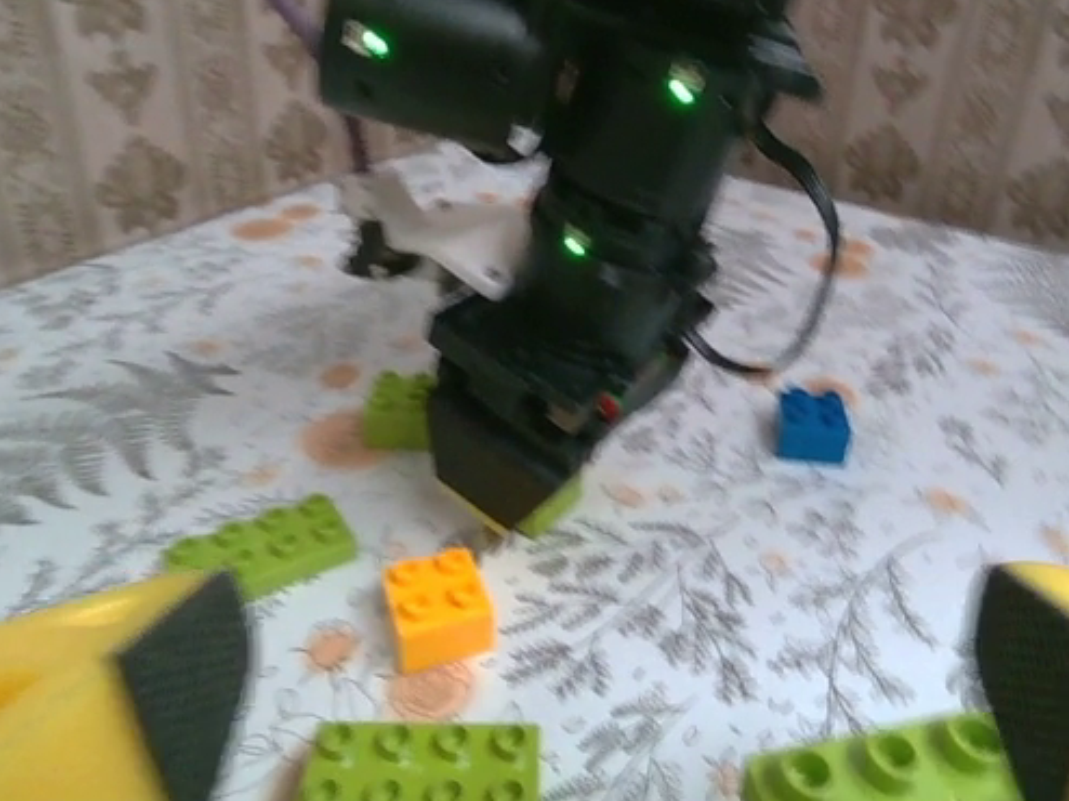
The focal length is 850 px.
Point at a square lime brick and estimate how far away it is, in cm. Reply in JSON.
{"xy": [942, 767], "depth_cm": 14.4}
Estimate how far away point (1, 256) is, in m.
0.529
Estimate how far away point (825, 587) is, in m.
0.322
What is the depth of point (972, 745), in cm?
14.8
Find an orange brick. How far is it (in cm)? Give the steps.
Location: (438, 598)
Opposite edges: (426, 559), (451, 660)
Apparent size = sqrt((451 - 426)^2 + (660 - 559)^2) = 104 px
Physical size: about 3.4 cm
Depth = focal length * physical size / apparent size = 850 * 3.4 / 104 = 27.8 cm
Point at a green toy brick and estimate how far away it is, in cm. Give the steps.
Location: (371, 767)
Opposite edges: (306, 769), (537, 769)
Apparent size = 537 - 306 = 231 px
Physical size: about 6.2 cm
Depth = focal length * physical size / apparent size = 850 * 6.2 / 231 = 22.8 cm
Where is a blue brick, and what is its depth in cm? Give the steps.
Location: (812, 421)
Opposite edges: (777, 423), (849, 429)
Apparent size = sqrt((849 - 777)^2 + (429 - 423)^2) = 72 px
Physical size: about 3.3 cm
Depth = focal length * physical size / apparent size = 850 * 3.3 / 72 = 39.0 cm
